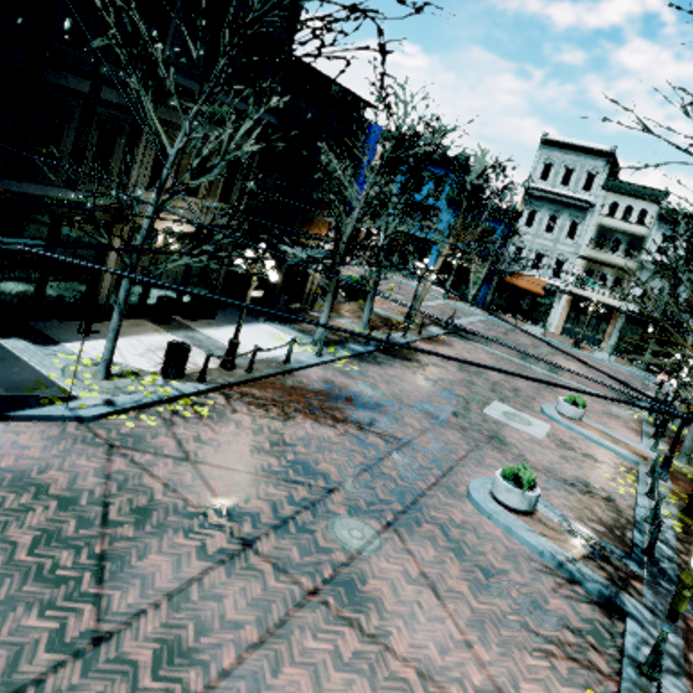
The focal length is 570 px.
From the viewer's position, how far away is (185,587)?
855 cm

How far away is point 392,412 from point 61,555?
35.8 ft

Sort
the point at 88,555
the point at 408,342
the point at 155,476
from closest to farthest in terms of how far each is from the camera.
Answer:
the point at 88,555
the point at 155,476
the point at 408,342

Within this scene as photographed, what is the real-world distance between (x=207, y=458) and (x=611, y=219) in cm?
3956

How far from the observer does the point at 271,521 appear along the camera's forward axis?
10.7 m

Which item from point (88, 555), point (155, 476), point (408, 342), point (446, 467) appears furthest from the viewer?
point (408, 342)

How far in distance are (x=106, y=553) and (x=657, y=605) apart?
33.1 ft

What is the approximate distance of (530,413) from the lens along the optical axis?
22338mm

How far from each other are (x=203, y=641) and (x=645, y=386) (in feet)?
110

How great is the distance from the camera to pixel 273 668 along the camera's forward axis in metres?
7.85

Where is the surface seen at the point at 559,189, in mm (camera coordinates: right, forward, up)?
(16335, 43681, 12283)

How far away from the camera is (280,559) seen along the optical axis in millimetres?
9820

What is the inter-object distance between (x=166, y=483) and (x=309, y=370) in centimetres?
875

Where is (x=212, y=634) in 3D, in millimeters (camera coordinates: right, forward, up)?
(-1744, 7991, -3616)

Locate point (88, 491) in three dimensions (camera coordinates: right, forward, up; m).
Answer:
(-4.26, 9.75, -2.30)

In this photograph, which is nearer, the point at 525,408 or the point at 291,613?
the point at 291,613

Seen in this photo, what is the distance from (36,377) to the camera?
1235 cm

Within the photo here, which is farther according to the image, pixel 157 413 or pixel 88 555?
pixel 157 413

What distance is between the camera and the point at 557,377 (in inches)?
1182

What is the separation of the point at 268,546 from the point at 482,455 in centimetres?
852

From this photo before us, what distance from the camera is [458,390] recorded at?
22265 millimetres

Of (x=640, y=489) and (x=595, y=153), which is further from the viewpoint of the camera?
(x=595, y=153)

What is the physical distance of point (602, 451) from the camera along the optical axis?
20.7m
